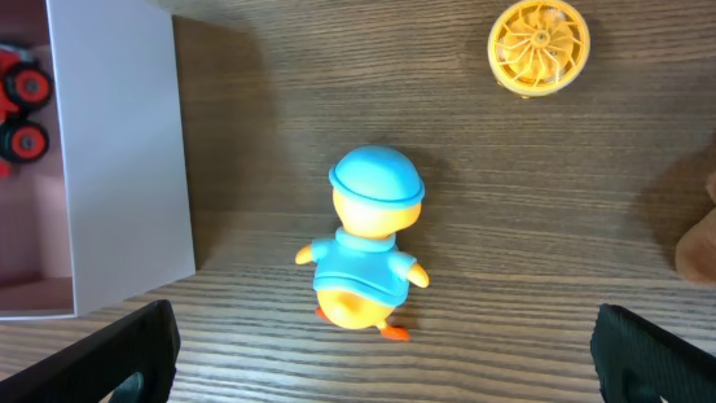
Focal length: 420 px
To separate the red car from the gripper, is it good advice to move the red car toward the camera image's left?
Yes.
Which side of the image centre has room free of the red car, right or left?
Right.
